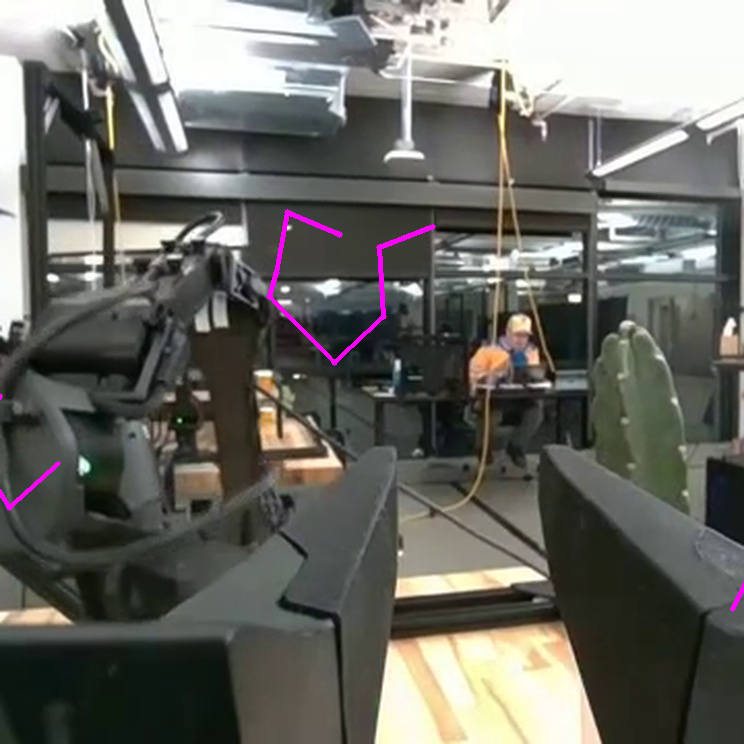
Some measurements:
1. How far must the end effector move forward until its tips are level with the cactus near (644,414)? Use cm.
33.6 centimetres
